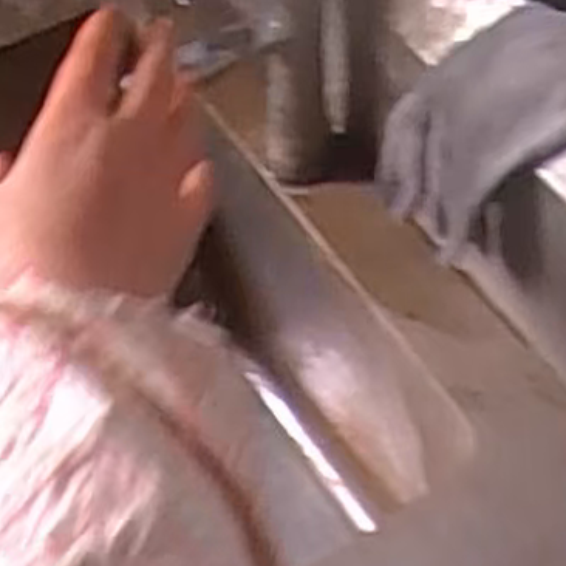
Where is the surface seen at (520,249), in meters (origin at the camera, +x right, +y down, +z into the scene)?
(0.123, -0.017, 0.599)

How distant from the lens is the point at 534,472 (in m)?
0.590

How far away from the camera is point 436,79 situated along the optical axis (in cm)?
56.0

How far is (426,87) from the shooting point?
0.567m

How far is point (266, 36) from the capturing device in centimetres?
61.6

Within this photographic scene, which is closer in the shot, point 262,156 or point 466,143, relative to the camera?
point 466,143

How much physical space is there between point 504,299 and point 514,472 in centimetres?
9.6

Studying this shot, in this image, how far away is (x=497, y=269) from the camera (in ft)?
2.042

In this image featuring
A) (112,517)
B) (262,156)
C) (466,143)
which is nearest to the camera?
(112,517)

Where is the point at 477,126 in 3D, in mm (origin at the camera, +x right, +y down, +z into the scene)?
(92, -75, 549)

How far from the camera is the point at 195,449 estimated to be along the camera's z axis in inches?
14.45

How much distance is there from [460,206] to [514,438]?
0.127m

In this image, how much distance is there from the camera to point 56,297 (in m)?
0.379

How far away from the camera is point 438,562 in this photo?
565mm

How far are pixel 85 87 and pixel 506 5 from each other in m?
0.205

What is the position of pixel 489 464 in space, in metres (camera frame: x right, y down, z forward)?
(0.106, 0.093, 0.596)

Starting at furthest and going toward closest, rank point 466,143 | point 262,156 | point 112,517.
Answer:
point 262,156 → point 466,143 → point 112,517

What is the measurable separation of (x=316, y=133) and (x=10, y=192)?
10.36 inches

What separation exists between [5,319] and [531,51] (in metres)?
0.264

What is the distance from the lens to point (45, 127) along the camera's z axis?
46.5 centimetres

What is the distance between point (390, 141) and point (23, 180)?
217mm
